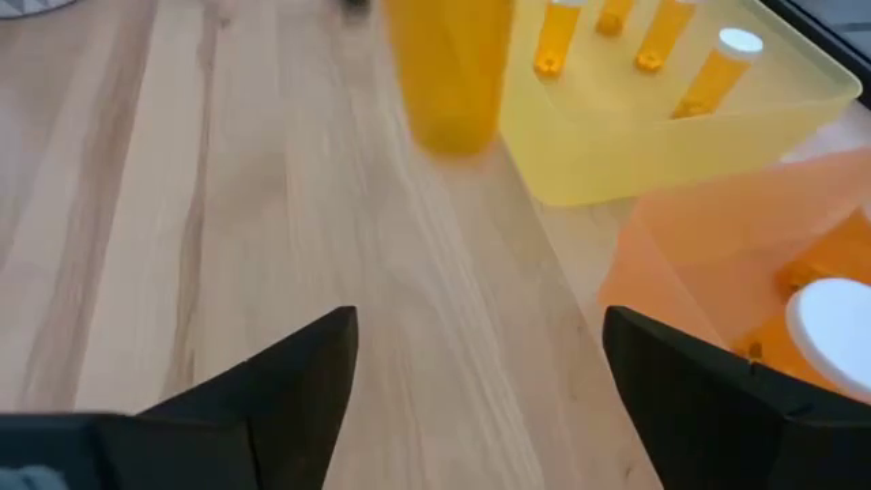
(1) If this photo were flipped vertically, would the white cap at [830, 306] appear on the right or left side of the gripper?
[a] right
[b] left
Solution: a
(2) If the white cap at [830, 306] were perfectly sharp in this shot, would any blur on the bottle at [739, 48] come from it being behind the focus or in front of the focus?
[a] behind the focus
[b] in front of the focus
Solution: a
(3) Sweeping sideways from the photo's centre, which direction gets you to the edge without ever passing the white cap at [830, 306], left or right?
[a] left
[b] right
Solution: a
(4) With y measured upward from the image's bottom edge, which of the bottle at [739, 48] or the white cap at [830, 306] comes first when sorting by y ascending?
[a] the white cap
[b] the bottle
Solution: a
